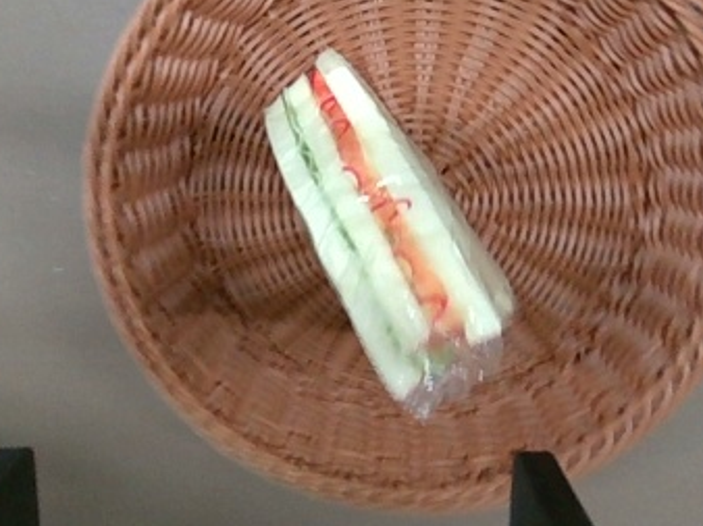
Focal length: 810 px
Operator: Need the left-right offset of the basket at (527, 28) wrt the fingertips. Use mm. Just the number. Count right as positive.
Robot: 98
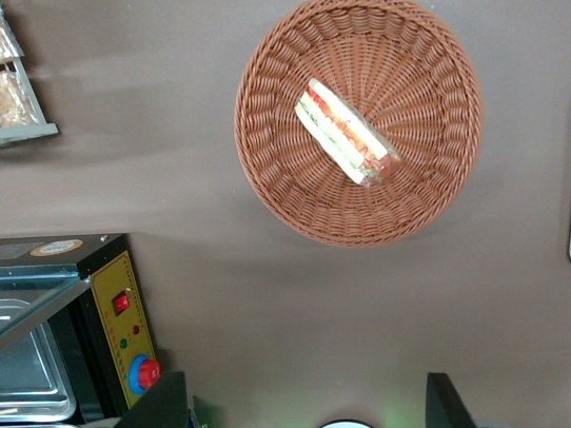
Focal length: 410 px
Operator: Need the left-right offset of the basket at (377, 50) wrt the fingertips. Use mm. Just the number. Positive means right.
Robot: 60
